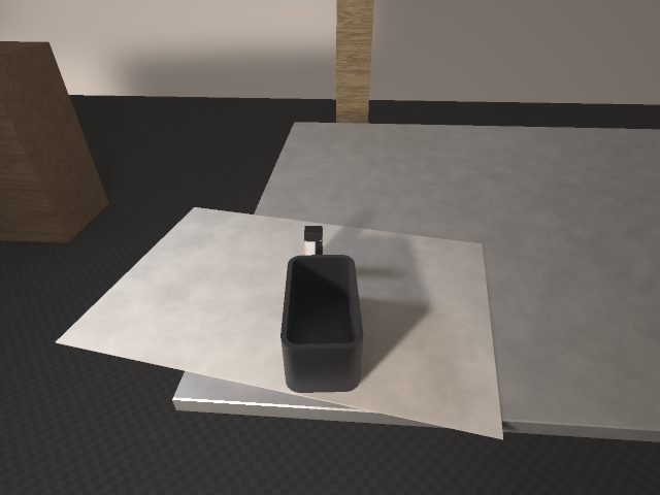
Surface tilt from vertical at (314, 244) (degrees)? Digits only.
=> 0
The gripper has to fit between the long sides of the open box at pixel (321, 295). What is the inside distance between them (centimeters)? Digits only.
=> 8.9
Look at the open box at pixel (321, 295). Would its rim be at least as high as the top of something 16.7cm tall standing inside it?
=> Nope.
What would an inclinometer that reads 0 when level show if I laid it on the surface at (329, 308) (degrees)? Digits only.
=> 0
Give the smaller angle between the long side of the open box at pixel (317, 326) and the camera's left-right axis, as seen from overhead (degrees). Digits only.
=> 89
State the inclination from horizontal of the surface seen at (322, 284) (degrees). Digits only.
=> 90
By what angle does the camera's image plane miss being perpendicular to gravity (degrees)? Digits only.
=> 54
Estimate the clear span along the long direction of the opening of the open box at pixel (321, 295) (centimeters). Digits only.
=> 17.5
